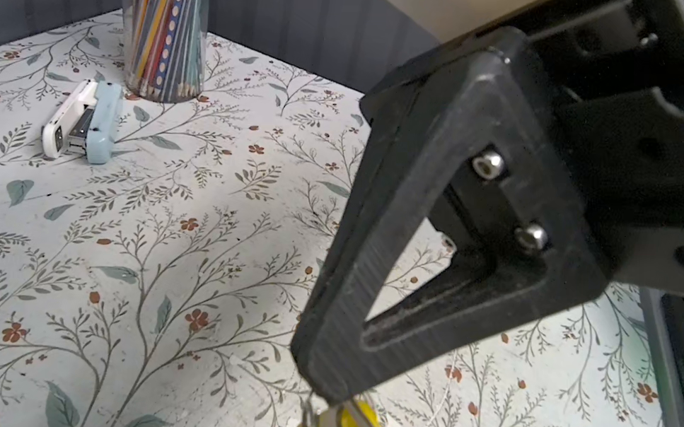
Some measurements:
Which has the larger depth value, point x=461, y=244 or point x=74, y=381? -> Point x=74, y=381 is further away.
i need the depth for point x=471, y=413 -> 314 mm, roughly.
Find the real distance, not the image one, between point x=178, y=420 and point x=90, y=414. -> Around 47 mm, point to point.
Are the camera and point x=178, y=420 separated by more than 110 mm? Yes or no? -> yes
